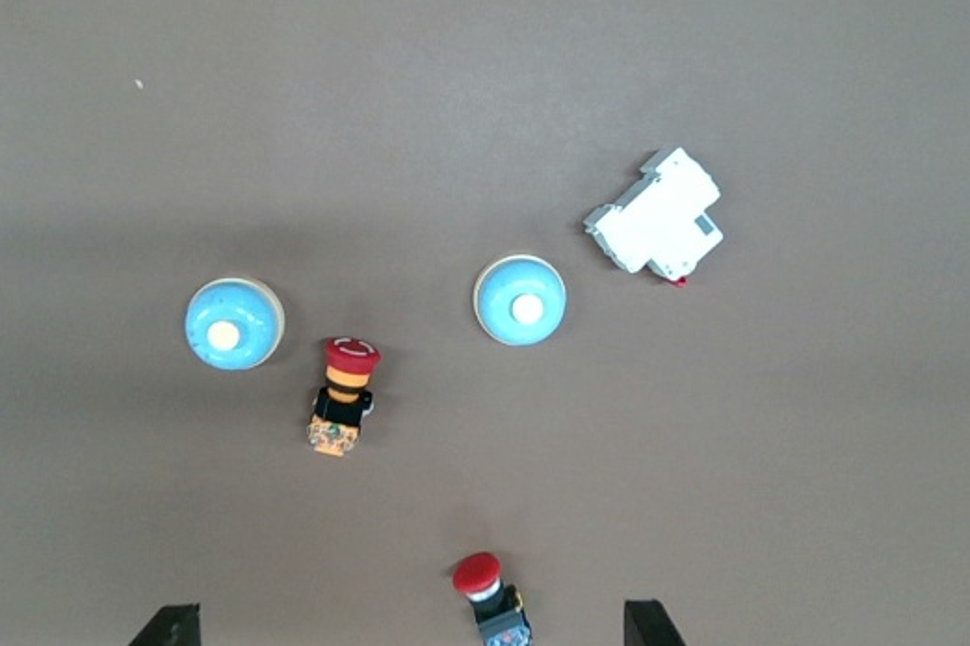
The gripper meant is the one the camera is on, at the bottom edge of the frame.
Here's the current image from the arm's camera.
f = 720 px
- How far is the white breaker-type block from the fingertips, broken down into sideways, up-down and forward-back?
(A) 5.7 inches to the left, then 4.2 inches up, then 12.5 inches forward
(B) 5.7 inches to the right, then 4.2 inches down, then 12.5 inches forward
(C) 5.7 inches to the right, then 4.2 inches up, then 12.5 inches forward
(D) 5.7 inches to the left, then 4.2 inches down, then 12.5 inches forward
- (C) 5.7 inches to the right, then 4.2 inches up, then 12.5 inches forward
